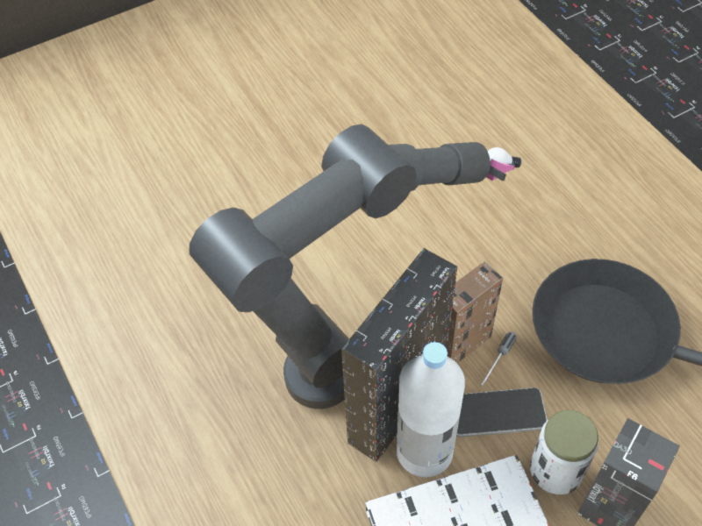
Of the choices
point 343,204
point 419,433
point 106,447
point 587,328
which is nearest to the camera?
point 343,204

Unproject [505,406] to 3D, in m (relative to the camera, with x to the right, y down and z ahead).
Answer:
(0.245, 0.228, 1.460)

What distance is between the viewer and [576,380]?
1492 mm

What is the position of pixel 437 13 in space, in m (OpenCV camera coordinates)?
(0.189, -0.547, 2.010)

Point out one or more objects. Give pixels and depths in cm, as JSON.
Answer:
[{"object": "pan", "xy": [608, 322], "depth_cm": 154.9}, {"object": "phone", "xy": [501, 412], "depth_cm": 145.4}]

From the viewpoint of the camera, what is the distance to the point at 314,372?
4.482 feet

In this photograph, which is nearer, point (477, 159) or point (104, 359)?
point (477, 159)

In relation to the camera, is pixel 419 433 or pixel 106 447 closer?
pixel 419 433

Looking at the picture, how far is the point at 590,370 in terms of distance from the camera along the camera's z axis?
1498 millimetres

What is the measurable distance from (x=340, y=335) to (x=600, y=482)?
42.6 cm

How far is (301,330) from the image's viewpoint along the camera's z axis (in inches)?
50.29

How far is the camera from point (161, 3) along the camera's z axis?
205.1cm

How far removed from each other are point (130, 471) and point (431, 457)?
1.535 ft

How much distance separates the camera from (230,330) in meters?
1.562

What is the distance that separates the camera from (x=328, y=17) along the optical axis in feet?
6.599

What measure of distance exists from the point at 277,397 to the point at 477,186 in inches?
22.21

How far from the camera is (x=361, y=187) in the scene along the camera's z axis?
3.922ft

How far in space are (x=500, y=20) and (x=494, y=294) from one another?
32.29 inches
